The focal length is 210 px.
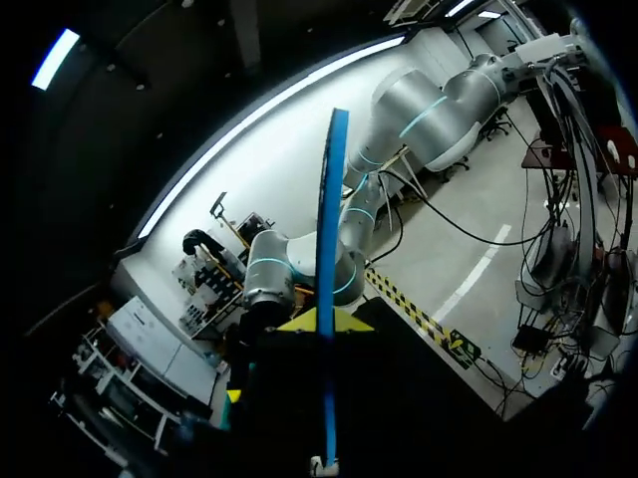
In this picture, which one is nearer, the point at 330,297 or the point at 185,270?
the point at 330,297

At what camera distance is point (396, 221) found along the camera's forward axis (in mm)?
2902

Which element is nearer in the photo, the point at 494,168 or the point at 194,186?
the point at 494,168

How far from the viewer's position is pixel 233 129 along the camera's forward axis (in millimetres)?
2393

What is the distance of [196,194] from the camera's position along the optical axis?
2.874 meters

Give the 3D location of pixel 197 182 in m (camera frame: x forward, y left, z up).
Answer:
(2.840, 2.001, 0.820)

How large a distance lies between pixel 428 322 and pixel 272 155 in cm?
287.6

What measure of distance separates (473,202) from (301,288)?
91.21 inches

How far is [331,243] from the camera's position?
8.7 centimetres

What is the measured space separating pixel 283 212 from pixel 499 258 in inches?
109.79

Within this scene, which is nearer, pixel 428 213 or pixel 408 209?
pixel 428 213

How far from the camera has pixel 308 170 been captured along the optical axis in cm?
304.9

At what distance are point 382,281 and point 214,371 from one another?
125.09 inches

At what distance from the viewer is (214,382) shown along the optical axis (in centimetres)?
245.7

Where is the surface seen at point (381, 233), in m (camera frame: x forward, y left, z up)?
(2.966, -0.833, 0.011)

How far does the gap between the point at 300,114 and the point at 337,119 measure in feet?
10.990

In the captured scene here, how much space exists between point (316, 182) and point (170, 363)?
369.4 cm

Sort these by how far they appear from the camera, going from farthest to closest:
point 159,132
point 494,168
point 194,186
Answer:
point 194,186 > point 159,132 > point 494,168

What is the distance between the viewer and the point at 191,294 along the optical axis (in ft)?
10.509

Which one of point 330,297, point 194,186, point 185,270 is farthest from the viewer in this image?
point 185,270

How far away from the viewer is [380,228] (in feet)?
10.214

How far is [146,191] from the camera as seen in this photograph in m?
2.396

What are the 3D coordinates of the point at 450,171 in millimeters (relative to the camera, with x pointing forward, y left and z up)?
(2810, -2014, 998)
